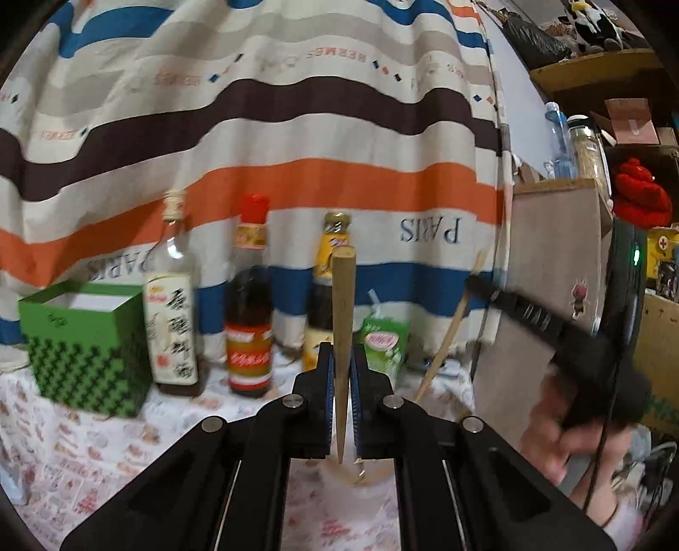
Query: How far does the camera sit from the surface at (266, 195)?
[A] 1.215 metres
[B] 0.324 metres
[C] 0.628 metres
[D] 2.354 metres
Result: B
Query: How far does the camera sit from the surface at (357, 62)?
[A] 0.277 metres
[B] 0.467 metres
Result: A
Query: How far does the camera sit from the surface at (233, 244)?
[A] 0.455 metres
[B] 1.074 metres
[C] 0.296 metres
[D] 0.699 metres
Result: C
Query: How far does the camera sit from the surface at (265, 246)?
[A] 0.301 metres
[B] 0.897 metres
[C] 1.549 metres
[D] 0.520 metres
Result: A
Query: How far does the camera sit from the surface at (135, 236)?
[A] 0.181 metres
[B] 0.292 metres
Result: B
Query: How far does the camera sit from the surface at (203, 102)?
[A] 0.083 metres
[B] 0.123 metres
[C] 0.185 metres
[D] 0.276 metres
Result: D
